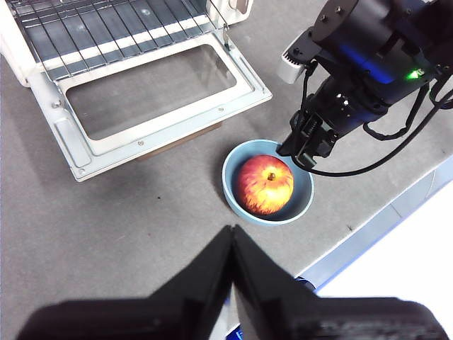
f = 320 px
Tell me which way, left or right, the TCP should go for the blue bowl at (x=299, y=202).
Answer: Right.
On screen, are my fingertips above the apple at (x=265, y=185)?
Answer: No.
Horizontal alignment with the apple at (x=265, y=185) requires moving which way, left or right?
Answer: Right.
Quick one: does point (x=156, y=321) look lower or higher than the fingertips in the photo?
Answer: Lower.
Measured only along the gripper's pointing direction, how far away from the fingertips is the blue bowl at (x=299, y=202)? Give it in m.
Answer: About 0.272 meters.
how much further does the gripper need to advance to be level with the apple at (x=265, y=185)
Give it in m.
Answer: About 0.258 meters.
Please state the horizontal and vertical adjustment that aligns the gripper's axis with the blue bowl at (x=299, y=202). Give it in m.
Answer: 0.087 meters to the right and 0.114 meters down.
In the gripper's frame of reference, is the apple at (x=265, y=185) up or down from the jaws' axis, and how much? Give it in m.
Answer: 0.085 meters down.
